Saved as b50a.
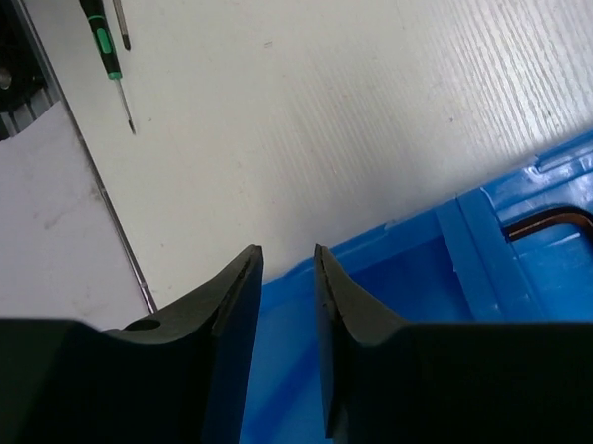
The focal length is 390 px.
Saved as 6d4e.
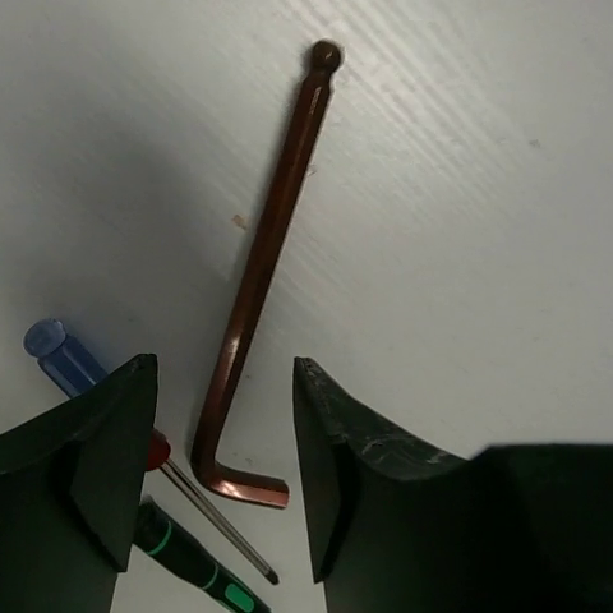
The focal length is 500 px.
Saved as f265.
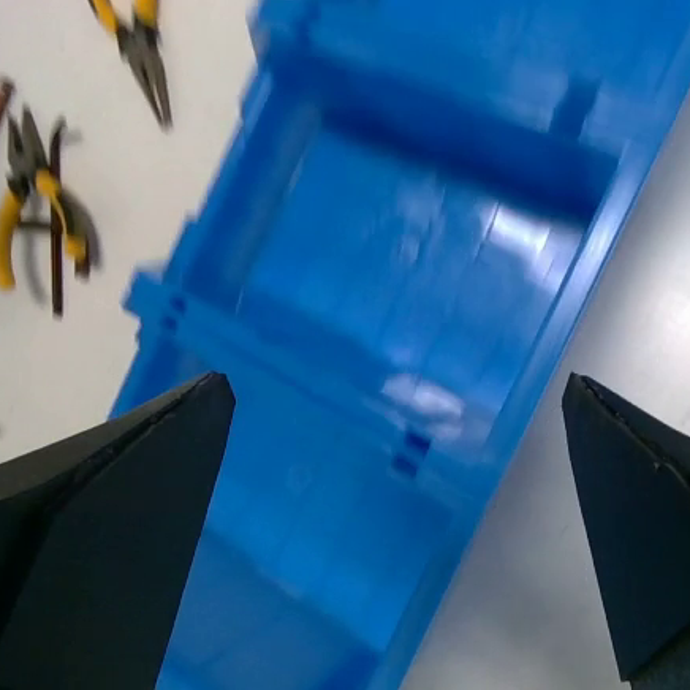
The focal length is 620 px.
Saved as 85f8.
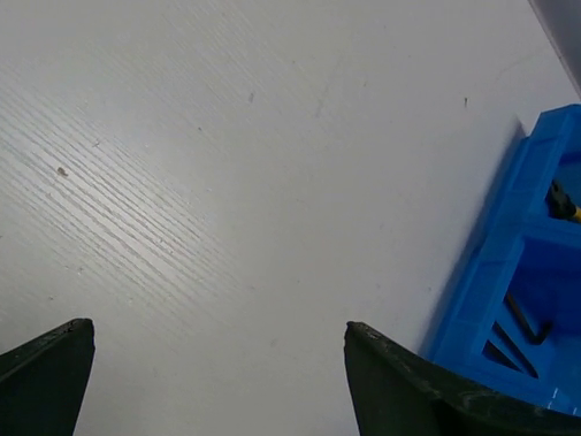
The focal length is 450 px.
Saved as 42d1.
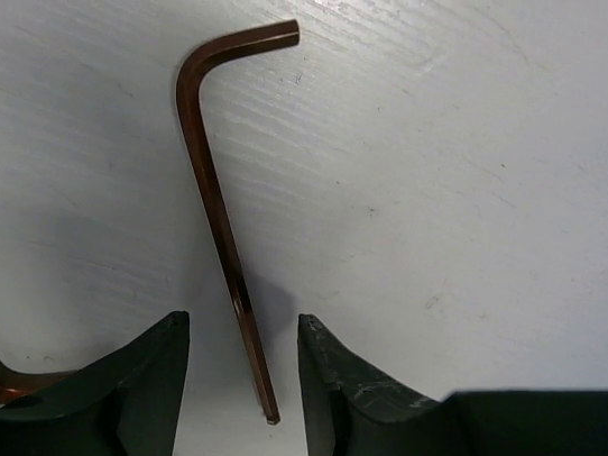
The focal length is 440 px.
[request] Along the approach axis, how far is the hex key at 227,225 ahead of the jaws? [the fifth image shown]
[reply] 0.017 metres
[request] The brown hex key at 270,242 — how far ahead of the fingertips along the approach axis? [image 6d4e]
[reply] 0.047 metres
